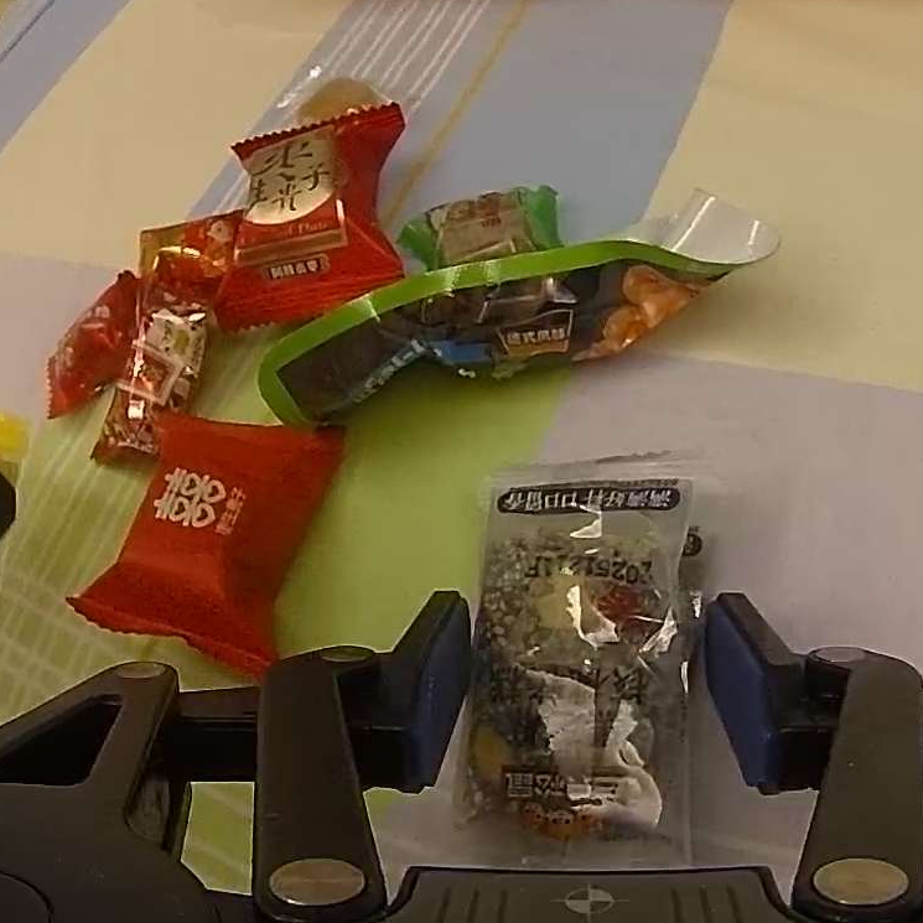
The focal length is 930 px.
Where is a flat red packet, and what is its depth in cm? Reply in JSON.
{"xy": [213, 540], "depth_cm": 18.0}
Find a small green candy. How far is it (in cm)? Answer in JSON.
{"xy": [486, 228], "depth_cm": 22.2}
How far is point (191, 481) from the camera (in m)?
0.186
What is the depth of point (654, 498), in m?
0.148
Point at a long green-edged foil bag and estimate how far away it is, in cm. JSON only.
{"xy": [492, 315], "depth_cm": 19.3}
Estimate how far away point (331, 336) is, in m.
0.185
